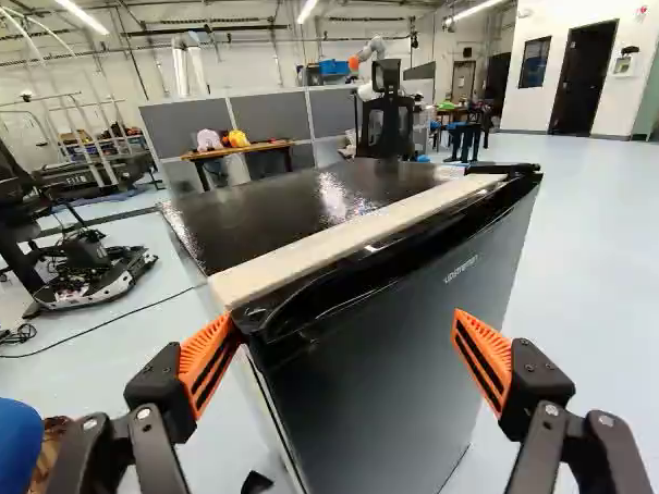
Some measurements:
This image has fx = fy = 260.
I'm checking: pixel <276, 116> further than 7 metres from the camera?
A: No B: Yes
A: No

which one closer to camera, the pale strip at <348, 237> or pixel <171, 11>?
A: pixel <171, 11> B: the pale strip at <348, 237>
B: the pale strip at <348, 237>

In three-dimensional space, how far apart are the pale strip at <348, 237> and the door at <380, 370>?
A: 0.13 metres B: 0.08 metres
A: 0.13 metres

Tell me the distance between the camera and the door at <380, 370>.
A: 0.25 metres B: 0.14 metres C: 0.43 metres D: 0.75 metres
A: 0.25 metres

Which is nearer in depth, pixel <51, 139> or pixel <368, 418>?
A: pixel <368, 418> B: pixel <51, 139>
A: pixel <368, 418>

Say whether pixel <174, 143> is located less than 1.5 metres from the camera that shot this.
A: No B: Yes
A: No

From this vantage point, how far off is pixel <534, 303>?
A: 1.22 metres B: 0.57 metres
A: 1.22 metres

